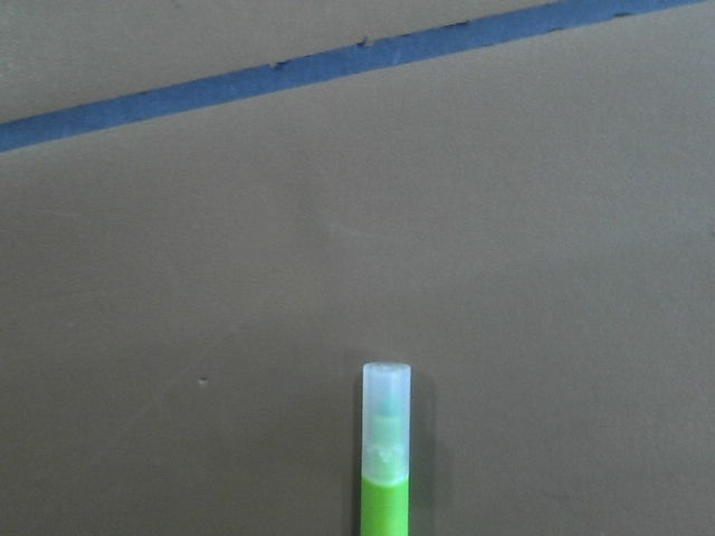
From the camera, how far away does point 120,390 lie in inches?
7.06

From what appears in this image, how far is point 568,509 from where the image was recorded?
0.18 m

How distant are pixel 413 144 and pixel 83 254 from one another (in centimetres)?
12.0

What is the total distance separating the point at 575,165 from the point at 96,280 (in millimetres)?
169

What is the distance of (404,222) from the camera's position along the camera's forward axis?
178 millimetres

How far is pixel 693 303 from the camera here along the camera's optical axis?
0.17 meters

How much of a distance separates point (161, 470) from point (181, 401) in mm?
25

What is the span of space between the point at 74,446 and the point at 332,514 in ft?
0.30

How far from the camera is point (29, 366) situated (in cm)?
18.0

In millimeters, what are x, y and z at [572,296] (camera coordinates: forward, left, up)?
(176, -73, -9)

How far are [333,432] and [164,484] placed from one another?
0.200 feet

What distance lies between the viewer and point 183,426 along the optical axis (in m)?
0.18

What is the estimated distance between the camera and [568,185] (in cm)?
17.6

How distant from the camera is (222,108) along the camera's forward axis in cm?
17.9

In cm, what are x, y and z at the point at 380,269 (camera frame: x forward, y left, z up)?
(17.8, -0.8, 0.0)

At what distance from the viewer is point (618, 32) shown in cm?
17.7

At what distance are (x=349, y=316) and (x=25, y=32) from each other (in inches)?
5.95

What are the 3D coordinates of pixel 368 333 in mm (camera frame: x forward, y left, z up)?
(178, -3, -21)
